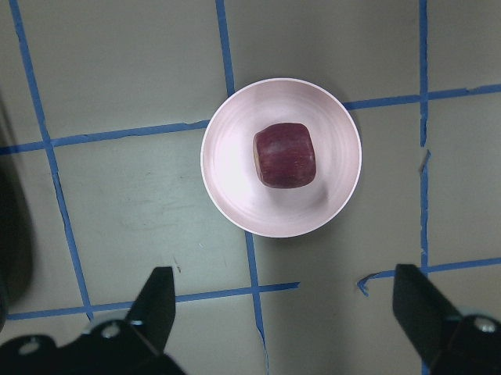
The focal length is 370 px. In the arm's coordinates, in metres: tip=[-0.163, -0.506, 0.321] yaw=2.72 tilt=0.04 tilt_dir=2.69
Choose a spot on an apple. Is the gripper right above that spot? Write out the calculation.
Apple: pixel (284, 152)
Spot straight below the gripper: (264, 176)
Offset right in the picture ~ 0.020 m
Offset up in the picture ~ 0.026 m
Picture right, in the arm's axes = (cos(yaw), sin(yaw)) = (cos(2.72), sin(2.72)) = (-0.912, 0.409)
Picture up, in the arm's axes = (-sin(yaw), cos(yaw)) = (-0.409, -0.912)
Move = offset right * picture right + offset up * picture up = 0.020 * (-0.912, 0.409) + 0.026 * (-0.409, -0.912) = (-0.029, -0.016) m
Target = tip + move = (-0.163, -0.506) + (-0.029, -0.016) = (-0.192, -0.522) m
Length of the move = sqrt((-0.029)**2 + (-0.016)**2) = 0.033 m
Lined up (within 0.02 m)? 0.033 >= 0.02, so no
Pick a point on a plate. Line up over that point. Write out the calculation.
Plate: pixel (267, 211)
Spot straight below the gripper: (264, 176)
Offset right in the picture ~ 0.004 m
Offset up in the picture ~ -0.058 m
Picture right, in the arm's axes = (cos(yaw), sin(yaw)) = (cos(2.72), sin(2.72)) = (-0.912, 0.409)
Picture up, in the arm's axes = (-sin(yaw), cos(yaw)) = (-0.409, -0.912)
Move = offset right * picture right + offset up * picture up = 0.004 * (-0.912, 0.409) + (-0.058) * (-0.409, -0.912) = (0.020, 0.055) m
Target = tip + move = (-0.163, -0.506) + (0.020, 0.055) = (-0.143, -0.451) m
Length of the move = sqrt(0.020**2 + 0.055**2) = 0.059 m
Lined up before moving (within 0.02 m)? 0.059 >= 0.02, so no
